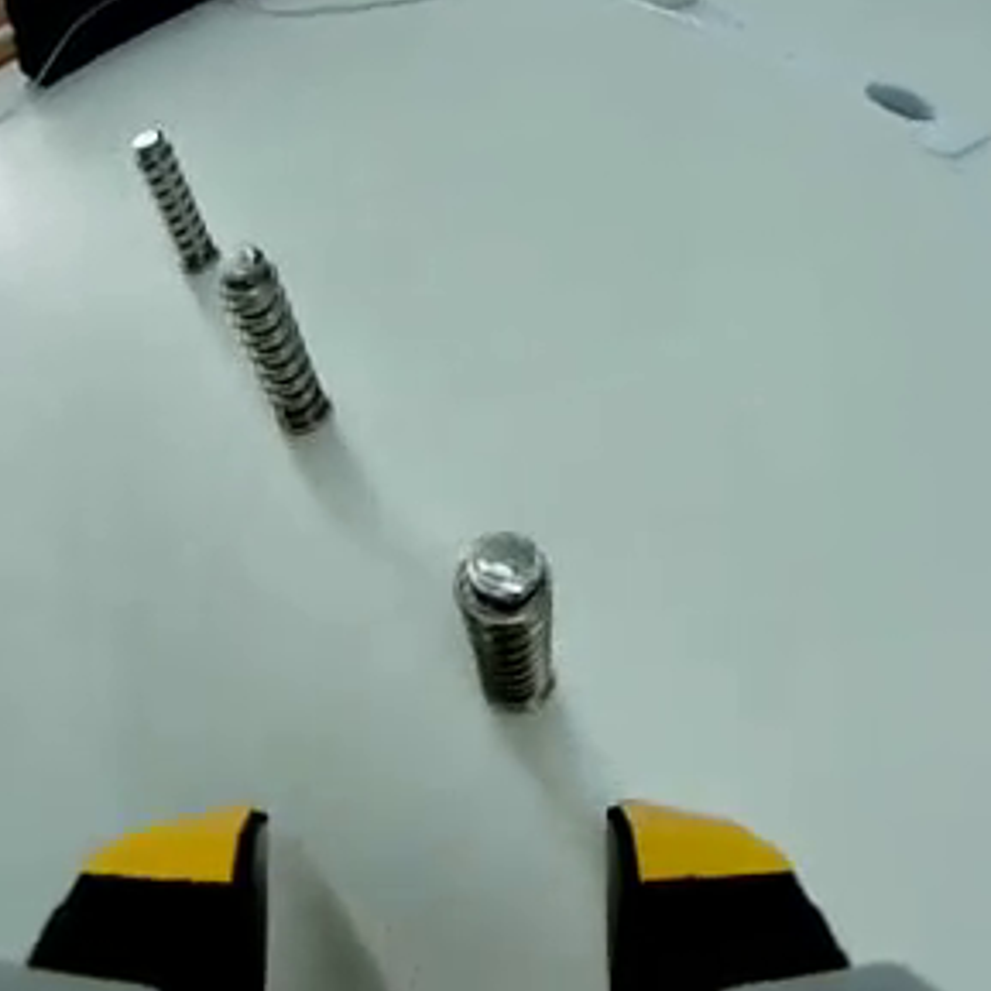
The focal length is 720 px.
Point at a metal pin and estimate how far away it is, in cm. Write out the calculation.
Position in the image: (505, 588)
Opposite edges: (465, 622), (551, 619)
Apparent size = √((551 - 465)² + (622 - 619)²) = 86 px
Physical size ≈ 1.4 cm
Depth = focal length · physical size / apparent size = 720 · 1.4 / 86 = 11.7 cm
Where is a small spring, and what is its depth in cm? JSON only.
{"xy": [156, 156], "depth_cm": 22.0}
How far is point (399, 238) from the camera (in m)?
0.253
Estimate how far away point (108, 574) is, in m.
0.187
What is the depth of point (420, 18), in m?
0.392
